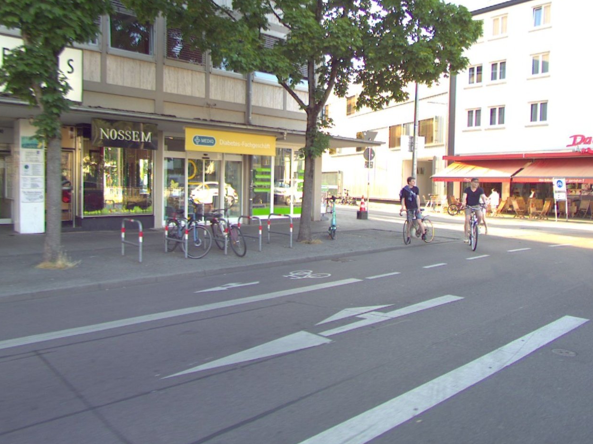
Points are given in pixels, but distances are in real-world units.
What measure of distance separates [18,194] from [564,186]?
24223 millimetres

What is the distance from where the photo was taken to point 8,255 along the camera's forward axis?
8.88m

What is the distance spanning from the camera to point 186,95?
14.8 meters

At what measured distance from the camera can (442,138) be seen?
34773 millimetres

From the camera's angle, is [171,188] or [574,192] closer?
[171,188]

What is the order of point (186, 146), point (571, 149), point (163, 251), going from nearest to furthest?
point (163, 251) < point (186, 146) < point (571, 149)

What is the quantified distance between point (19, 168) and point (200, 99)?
604cm

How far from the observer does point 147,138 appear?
12306mm

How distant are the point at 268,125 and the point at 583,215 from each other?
20196 mm

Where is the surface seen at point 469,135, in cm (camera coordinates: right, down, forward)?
(1158, -566, 3293)

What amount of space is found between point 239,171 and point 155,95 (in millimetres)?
4172

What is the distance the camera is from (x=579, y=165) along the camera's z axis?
2695 cm

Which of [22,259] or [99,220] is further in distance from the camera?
[99,220]

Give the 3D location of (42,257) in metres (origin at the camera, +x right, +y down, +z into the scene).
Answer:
(-4.67, 0.64, 8.30)

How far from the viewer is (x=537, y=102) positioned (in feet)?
99.1

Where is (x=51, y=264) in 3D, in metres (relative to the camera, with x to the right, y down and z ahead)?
(-4.38, 0.74, 8.08)

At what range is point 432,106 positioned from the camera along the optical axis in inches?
1423

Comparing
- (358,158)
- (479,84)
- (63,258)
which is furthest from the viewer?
(358,158)

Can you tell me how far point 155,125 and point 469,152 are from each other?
25.8 metres

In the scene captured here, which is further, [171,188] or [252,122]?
[171,188]

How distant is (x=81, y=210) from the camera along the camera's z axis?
13.9 m

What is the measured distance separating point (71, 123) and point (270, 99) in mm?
7332

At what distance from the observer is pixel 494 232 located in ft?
53.4
